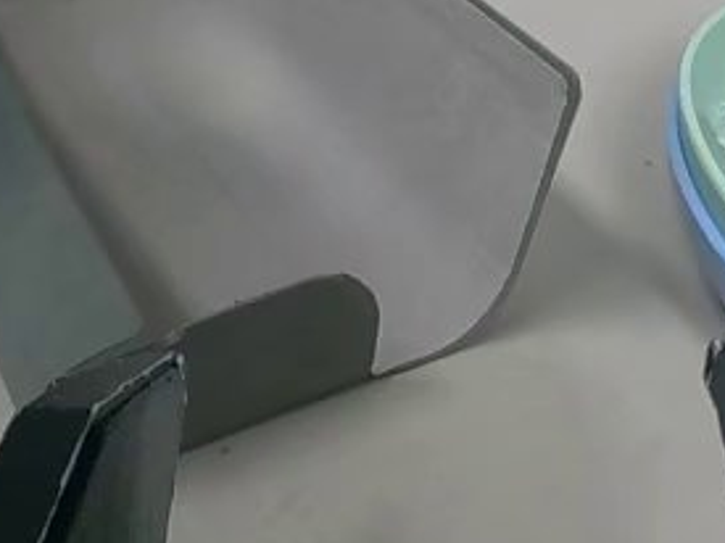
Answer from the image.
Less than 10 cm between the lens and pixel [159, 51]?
Nope
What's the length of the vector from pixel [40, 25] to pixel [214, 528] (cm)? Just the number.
15.2
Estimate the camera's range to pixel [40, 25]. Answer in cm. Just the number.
25.5
